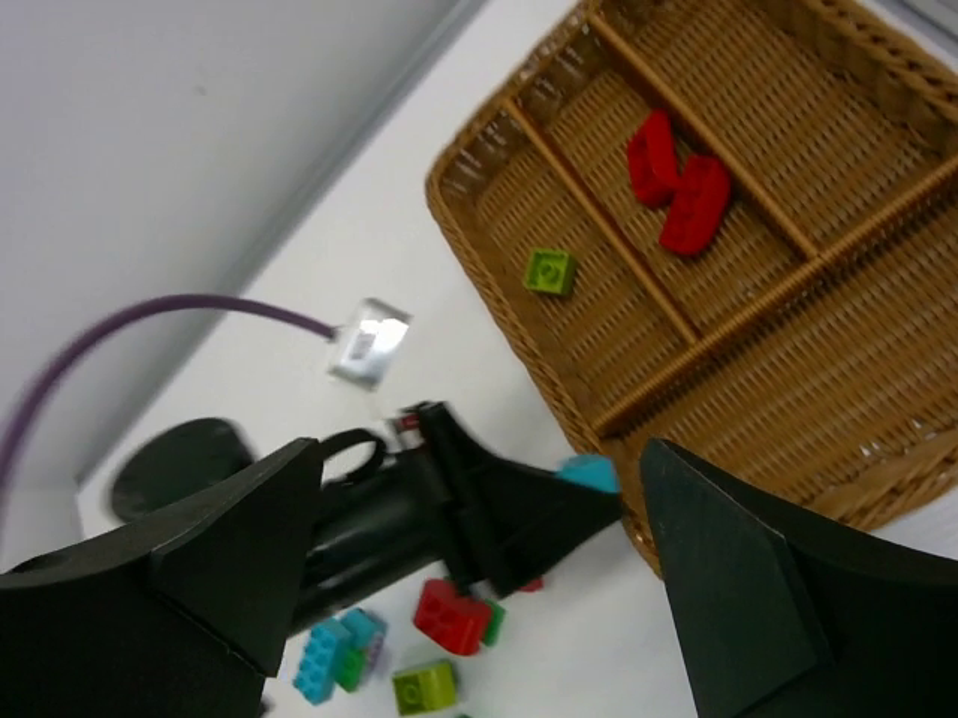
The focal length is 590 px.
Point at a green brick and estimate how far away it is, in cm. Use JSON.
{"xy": [550, 271], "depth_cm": 46.9}
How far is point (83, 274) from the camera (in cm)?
69.7
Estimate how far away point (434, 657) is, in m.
0.511
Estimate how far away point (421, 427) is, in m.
0.291
